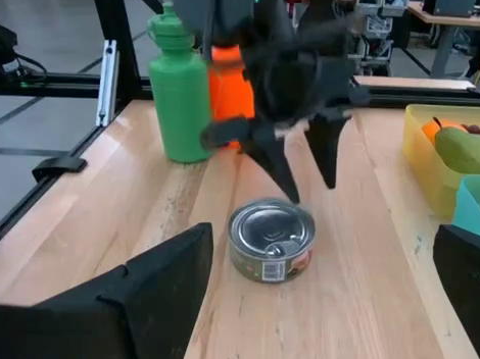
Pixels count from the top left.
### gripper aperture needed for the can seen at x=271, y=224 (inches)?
3.0 inches.

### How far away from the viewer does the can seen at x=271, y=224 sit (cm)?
31.8 centimetres.

